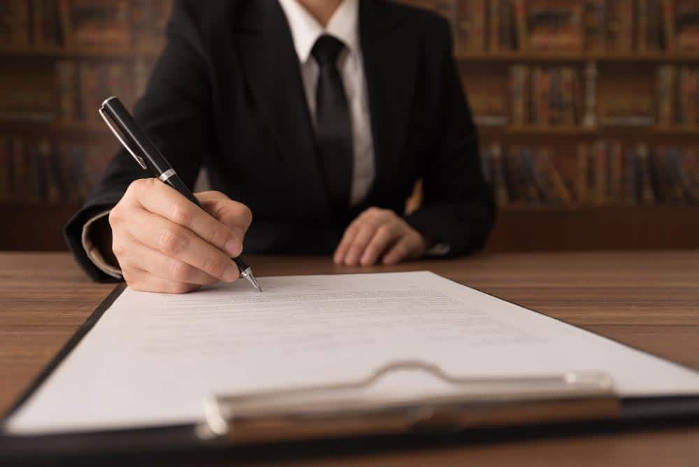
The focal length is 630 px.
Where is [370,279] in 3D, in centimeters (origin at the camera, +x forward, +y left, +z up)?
(65, -2, -5)

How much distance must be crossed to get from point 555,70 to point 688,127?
58 cm

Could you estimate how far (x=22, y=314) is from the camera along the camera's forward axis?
51cm

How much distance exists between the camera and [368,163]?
1160mm

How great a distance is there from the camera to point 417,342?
375mm

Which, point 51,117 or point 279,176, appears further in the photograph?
point 51,117

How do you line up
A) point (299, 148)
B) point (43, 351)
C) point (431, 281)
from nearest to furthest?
point (43, 351), point (431, 281), point (299, 148)

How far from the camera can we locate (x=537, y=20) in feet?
8.03

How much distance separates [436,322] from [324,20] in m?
0.92

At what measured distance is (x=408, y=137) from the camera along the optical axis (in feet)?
3.84

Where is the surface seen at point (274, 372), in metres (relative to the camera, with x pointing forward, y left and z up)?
(0.31, 0.04, -0.07)

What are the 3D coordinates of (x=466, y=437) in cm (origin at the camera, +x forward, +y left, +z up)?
(25, -5, -8)

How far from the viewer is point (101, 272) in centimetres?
69

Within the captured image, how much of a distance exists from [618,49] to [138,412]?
2.60 metres

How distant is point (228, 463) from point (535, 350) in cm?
19

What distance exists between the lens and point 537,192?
99.6 inches

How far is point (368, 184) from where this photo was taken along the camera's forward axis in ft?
3.81

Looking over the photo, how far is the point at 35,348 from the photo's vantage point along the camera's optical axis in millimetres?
393

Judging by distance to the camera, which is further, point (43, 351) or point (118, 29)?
point (118, 29)

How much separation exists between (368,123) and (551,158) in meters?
1.58

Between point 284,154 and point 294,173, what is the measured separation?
4cm

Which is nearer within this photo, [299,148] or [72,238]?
[72,238]

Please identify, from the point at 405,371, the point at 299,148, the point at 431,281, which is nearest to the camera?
the point at 405,371
